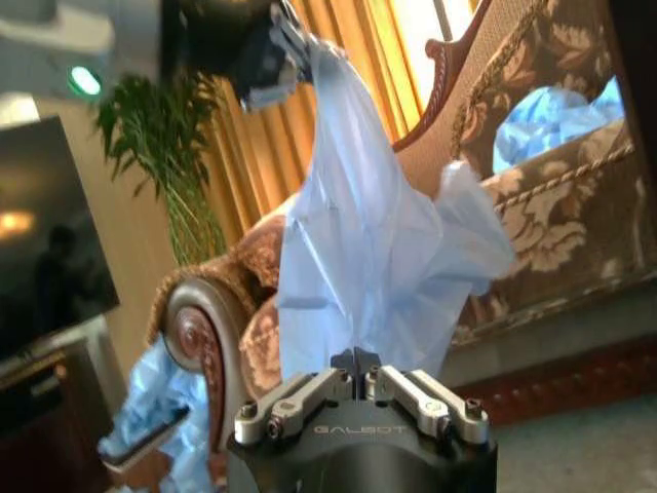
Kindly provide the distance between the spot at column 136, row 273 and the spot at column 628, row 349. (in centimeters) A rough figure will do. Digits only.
259
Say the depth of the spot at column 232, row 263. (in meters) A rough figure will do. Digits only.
1.08
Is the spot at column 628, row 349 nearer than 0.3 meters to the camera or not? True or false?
false
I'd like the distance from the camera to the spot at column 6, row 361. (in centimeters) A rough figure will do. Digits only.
173
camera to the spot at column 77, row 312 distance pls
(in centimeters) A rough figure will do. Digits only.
195
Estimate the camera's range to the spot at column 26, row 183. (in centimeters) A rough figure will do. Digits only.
185
